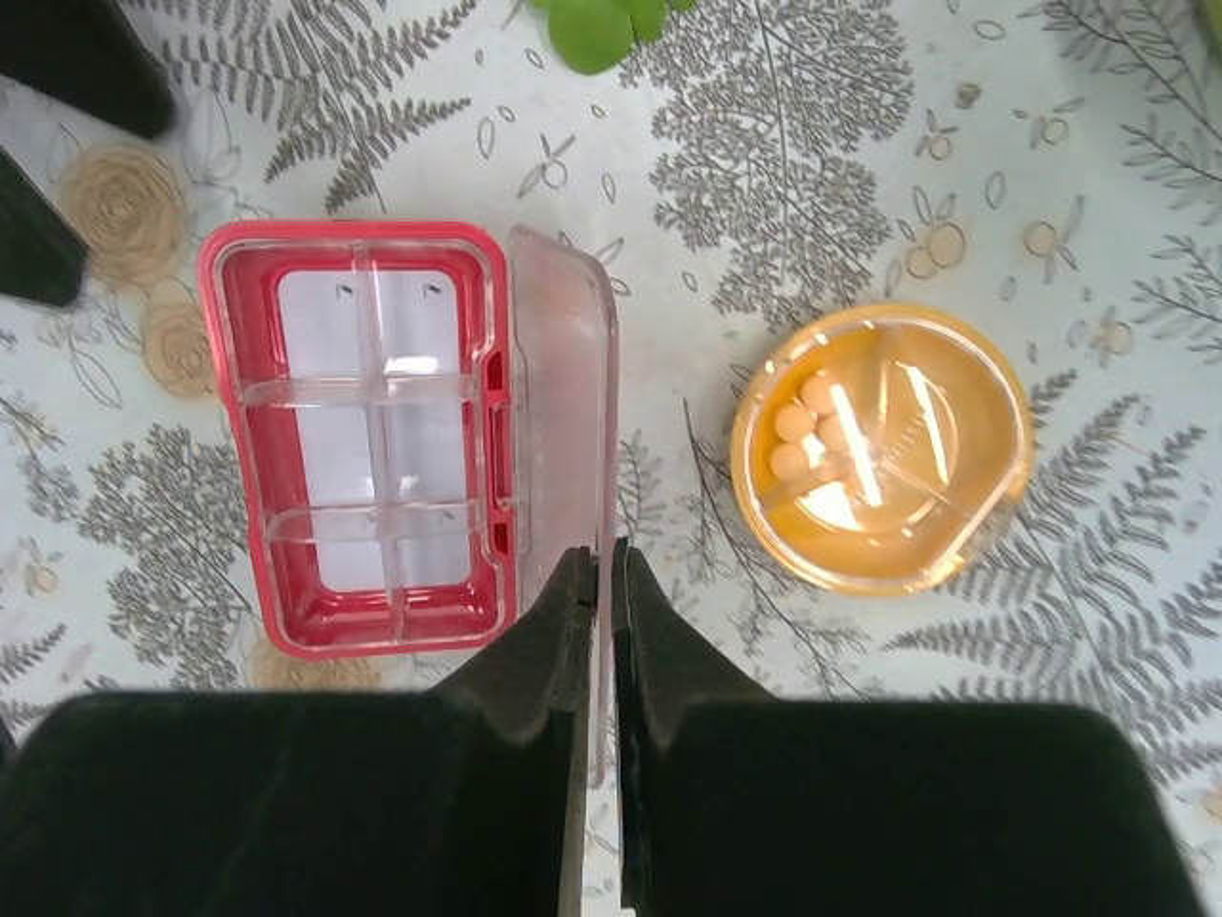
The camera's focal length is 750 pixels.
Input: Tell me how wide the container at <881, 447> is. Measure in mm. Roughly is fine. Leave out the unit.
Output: 73
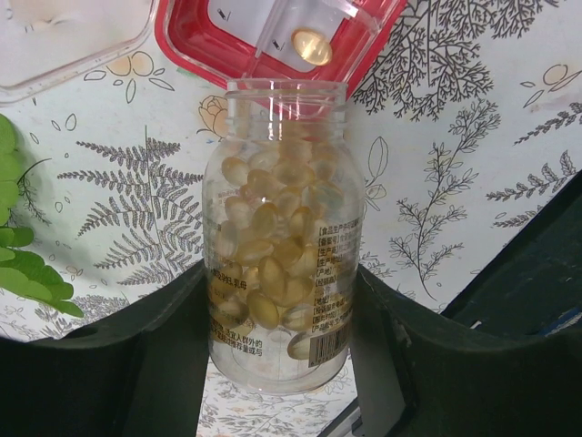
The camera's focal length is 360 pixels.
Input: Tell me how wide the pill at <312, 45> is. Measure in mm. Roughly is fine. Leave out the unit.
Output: 10
